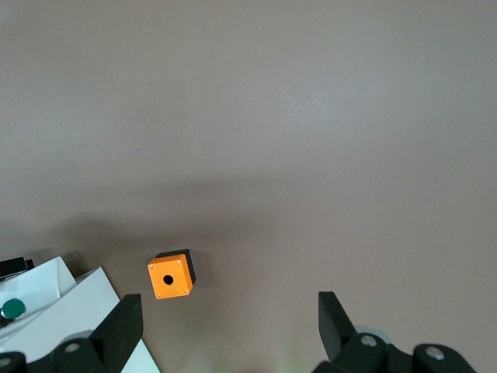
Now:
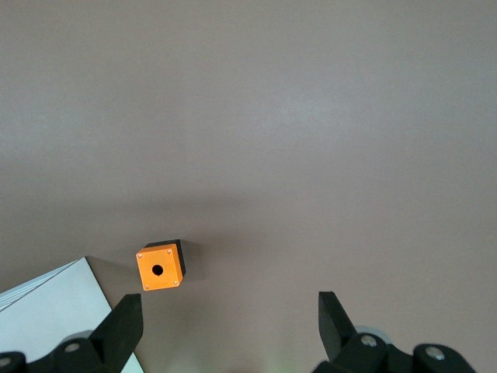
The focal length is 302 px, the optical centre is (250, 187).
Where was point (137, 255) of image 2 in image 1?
[149, 266]
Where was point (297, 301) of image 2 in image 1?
[303, 306]
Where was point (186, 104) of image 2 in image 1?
[190, 120]
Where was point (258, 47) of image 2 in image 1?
[257, 61]
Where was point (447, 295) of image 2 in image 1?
[454, 298]
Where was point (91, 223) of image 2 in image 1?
[105, 235]
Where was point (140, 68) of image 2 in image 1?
[144, 87]
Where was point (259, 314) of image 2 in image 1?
[267, 318]
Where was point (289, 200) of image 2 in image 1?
[292, 209]
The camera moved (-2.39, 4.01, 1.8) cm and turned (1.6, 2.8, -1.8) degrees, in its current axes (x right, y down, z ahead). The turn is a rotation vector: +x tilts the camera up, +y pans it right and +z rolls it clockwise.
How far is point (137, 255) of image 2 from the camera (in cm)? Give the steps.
Same point in image 1: (149, 266)
Lens distortion: small
Corrected for the turn = (149, 266) rotated by (-1.6, -2.8, 1.8) degrees = (129, 273)
Parallax in y = 273 − 255 = 18 px
Pixels from centre = 273 − 187 = 86 px
Depth = (focal length × move down − pixels from centre × move ahead) / parallax = (302 × 4.01 − 86 × 1.8) / 18 = (1211.02 − 154.8) / 18 = 1056.22 / 18 = 58.7 cm
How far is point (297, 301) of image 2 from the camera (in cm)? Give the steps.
Same point in image 1: (303, 306)
Lens distortion: small
Corrected for the turn = (303, 306) rotated by (-1.6, -2.8, 1.8) degrees = (285, 316)
Parallax in y = 316 − 301 = 15 px
Pixels from centre = 316 − 187 = 129 px
Depth = (focal length × move down − pixels from centre × move ahead) / parallax = (302 × 4.01 − 129 × 1.8) / 15 = (1211.02 − 232.2) / 15 = 978.82 / 15 = 65.3 cm
